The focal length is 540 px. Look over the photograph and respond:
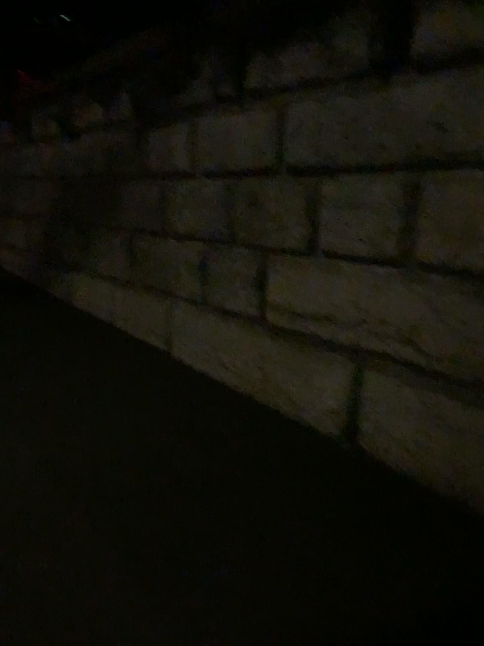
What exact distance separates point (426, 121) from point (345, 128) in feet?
1.42

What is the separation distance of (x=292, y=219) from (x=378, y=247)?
61 centimetres

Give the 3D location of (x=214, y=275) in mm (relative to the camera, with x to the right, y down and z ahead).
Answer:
(-185, -283, 3721)

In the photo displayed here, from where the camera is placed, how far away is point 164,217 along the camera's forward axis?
13.4ft

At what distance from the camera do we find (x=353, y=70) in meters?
2.66

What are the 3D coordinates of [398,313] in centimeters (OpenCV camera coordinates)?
(76, -1, 259)

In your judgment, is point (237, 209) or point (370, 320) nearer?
point (370, 320)

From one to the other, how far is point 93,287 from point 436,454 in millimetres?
3463

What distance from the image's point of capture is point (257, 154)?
10.6ft

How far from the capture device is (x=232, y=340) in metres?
3.57

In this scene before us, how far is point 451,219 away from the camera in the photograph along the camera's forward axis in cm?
241

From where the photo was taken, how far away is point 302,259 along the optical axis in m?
3.03

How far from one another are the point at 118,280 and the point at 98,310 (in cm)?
50

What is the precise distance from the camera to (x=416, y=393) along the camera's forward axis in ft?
8.44

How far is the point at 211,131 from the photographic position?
355 centimetres

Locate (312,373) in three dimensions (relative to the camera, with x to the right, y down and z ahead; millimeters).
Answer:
(407, 327, 3049)

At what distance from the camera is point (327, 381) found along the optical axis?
9.76 ft

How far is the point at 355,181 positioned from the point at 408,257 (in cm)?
47

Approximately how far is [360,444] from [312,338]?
0.63 metres
